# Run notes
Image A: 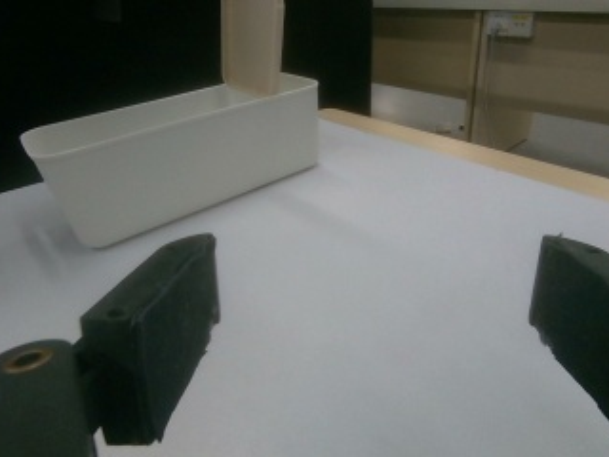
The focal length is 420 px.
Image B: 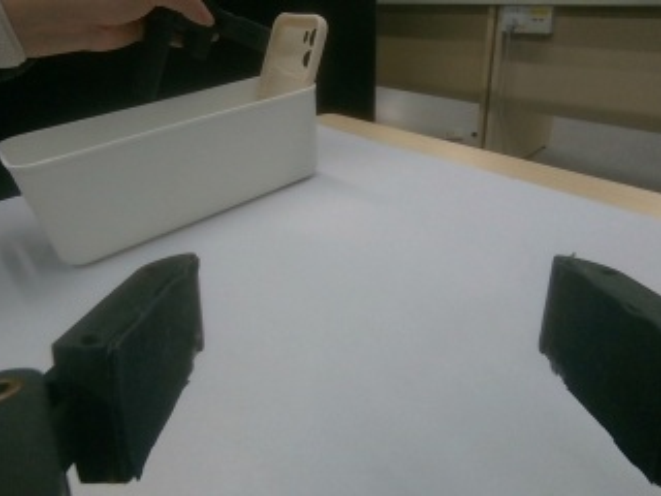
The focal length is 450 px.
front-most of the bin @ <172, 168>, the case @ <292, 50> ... the bin
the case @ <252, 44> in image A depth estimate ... 16.3 inches
